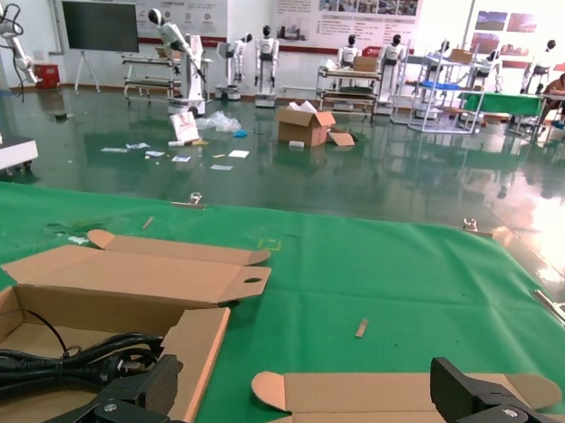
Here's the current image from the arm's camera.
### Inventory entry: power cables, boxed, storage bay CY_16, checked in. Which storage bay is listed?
CY_16

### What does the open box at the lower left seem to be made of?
It seems to be made of cardboard.

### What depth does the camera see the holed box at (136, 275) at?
0.46 m

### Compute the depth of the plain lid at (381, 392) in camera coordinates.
0.35 m

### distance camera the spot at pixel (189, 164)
3.36 m

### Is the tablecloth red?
No, the tablecloth is green.

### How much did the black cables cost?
Can't tell from the photo.

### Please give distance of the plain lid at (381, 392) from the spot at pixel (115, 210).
0.60 m

